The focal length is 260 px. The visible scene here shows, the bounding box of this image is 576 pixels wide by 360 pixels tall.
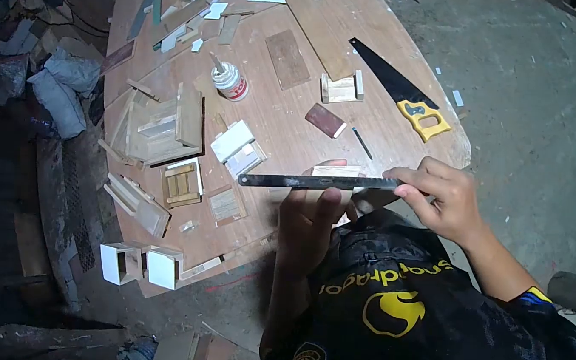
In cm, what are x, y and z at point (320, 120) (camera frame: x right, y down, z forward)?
(8.6, -16.3, 70.7)

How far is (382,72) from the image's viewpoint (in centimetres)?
71.0

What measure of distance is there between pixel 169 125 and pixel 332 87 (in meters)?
0.51

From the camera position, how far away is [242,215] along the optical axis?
0.72 m

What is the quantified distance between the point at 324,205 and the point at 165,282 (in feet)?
2.15

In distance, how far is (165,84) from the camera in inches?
34.80

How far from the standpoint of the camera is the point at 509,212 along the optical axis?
1.24 meters

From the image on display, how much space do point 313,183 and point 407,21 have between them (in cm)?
180.3

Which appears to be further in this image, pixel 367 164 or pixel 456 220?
pixel 367 164

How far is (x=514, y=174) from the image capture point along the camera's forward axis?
1266mm

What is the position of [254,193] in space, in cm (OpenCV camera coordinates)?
(-9.7, 4.0, 74.5)

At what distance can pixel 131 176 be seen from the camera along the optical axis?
854mm

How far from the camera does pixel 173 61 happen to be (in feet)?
2.89

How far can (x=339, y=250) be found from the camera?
1.583 ft

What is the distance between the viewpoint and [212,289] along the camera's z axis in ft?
4.83

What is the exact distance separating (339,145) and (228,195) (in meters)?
0.35

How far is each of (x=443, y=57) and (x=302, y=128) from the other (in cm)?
135.8

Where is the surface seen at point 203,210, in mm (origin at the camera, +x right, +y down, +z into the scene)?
(-257, 91, 759)

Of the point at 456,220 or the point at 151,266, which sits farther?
the point at 151,266

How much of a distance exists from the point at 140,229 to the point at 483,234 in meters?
0.90
